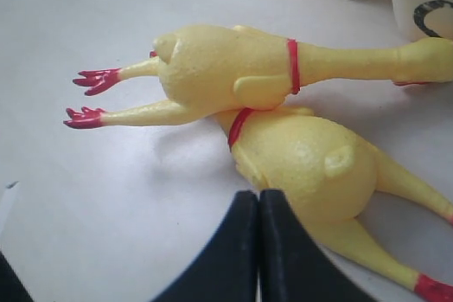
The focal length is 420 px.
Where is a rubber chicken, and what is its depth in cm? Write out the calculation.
Pixel: (296, 151)
Edges: (330, 248), (389, 157)
Span in the image = √((389 − 330)² + (248 − 157)²) = 108 px
Actual span ≈ 8.6 cm
Distance = focal length × actual span ÷ span in the image = 420 × 8.6 ÷ 108 = 33.4 cm
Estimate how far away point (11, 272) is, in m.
0.429
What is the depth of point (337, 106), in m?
0.411
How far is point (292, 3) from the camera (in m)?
0.504
